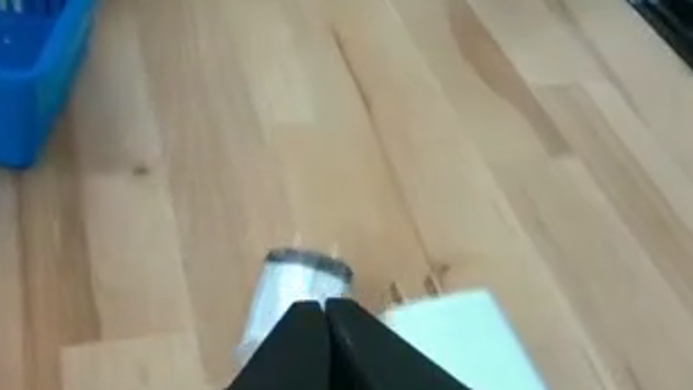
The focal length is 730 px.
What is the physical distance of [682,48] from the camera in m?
0.402

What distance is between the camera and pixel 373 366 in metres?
0.081

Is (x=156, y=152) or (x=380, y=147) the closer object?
(x=156, y=152)

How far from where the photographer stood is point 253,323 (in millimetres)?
215

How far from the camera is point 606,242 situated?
0.972 feet

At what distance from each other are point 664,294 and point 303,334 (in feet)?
0.752

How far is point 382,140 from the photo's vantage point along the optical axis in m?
0.310

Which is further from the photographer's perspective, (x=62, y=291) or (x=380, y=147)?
(x=380, y=147)

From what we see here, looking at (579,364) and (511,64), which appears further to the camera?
(511,64)

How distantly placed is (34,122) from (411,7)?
0.211 m

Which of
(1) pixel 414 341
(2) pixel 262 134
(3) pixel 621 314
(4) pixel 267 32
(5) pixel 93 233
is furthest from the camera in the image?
(4) pixel 267 32

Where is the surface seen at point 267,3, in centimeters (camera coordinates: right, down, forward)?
(-4.0, -9.6, 36.3)

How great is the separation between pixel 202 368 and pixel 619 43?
0.285 meters

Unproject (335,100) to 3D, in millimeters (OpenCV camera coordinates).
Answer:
(-6, -41, 323)

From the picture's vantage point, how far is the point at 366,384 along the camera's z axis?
3.06 inches

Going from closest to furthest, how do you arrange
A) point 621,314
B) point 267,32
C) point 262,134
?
point 621,314 → point 262,134 → point 267,32

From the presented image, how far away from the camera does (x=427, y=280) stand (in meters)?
0.265

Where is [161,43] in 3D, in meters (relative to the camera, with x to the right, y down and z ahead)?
(-0.085, -0.069, 0.326)

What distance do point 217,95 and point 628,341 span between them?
0.184 meters

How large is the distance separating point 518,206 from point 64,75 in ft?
0.599

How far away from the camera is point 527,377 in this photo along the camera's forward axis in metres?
0.215

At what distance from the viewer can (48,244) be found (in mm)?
242

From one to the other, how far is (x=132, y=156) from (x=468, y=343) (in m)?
0.144
